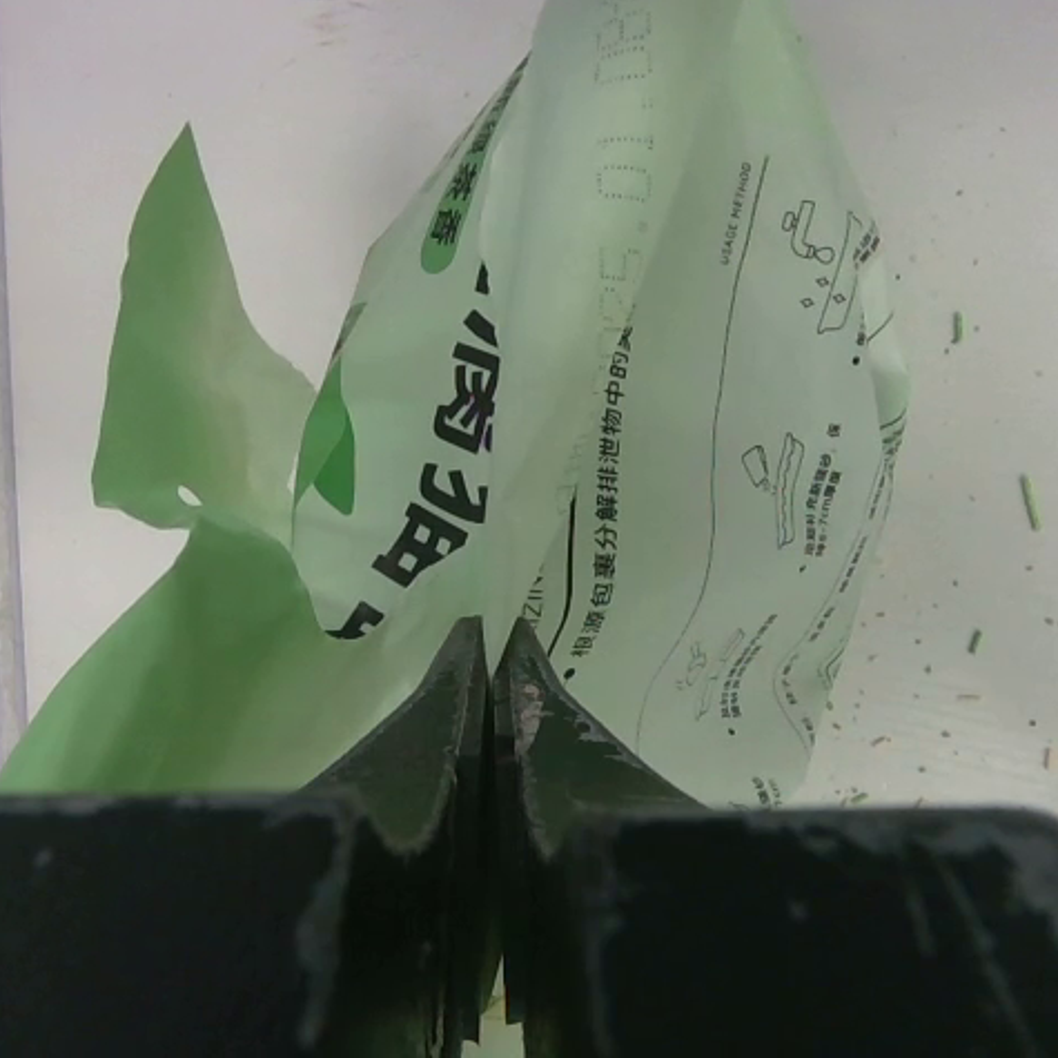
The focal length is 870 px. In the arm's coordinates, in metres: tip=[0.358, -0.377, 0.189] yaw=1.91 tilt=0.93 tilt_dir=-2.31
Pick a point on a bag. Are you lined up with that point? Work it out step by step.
Bag: at (504, 390)
Spot straight below the gripper: (765, 534)
Error right in the image ~ 0.013 m (measured in the arm's xy plane; from this camera angle, the point appears left of the landing spot)
Error up in the image ~ 0.040 m
Image right, in the arm's axes = (cos(yaw), sin(yaw)) = (cos(1.91), sin(1.91)) = (-0.333, 0.943)
Image up, in the arm's axes = (-sin(yaw), cos(yaw)) = (-0.943, -0.333)
Move = error right * image right + error up * image up = 0.013 * (-0.333, 0.943) + 0.040 * (-0.943, -0.333) = (-0.042, -0.001) m
Goal = tip + move = (0.358, -0.377) + (-0.042, -0.001) = (0.316, -0.378) m
Length of the move = sqrt((-0.042)**2 + (-0.001)**2) = 0.042 m
Lined up (within 0.02 m)? 0.042 >= 0.02, so no
